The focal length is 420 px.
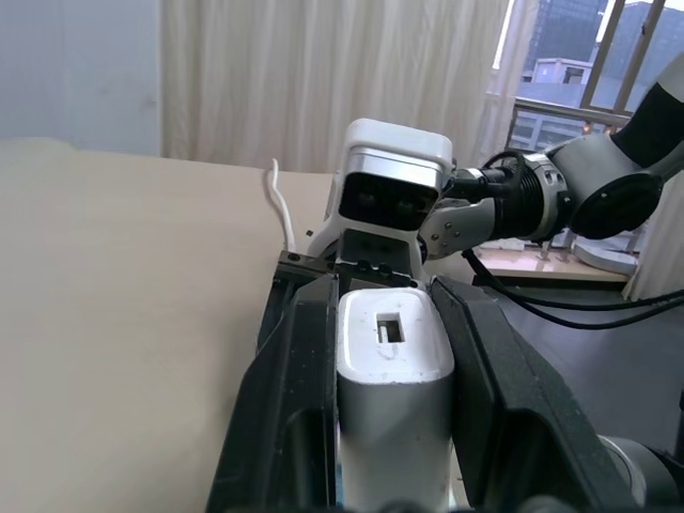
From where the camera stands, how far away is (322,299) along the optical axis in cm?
8.6

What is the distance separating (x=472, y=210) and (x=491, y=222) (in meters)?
0.019

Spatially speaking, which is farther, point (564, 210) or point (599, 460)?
point (564, 210)

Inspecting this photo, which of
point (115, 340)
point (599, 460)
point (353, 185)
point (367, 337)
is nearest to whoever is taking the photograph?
point (599, 460)

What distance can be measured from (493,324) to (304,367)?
0.034 meters

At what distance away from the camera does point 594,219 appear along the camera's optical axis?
30.1 centimetres

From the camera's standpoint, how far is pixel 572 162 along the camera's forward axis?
31.1 centimetres

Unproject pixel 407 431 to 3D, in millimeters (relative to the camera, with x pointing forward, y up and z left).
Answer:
(78, -32, -12)

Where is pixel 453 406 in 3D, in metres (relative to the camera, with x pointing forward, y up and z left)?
(0.078, -0.027, -0.021)

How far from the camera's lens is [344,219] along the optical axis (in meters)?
0.211

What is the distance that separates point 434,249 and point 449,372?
0.754 feet

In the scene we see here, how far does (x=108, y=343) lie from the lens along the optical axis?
233 mm

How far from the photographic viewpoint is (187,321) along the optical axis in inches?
10.38

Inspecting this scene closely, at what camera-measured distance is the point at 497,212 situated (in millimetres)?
298

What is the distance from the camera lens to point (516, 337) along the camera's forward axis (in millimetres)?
71

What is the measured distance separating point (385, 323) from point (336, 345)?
18 mm

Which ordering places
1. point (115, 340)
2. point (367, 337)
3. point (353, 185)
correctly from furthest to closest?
point (115, 340), point (353, 185), point (367, 337)

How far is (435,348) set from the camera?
8.1 cm

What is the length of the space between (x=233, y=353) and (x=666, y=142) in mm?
313

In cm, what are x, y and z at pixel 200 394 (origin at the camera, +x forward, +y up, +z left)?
(20.8, -6.8, 7.1)

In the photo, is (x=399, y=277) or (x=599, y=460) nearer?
(x=599, y=460)

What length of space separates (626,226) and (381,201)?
0.225 m

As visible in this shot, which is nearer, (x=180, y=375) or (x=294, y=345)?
(x=294, y=345)
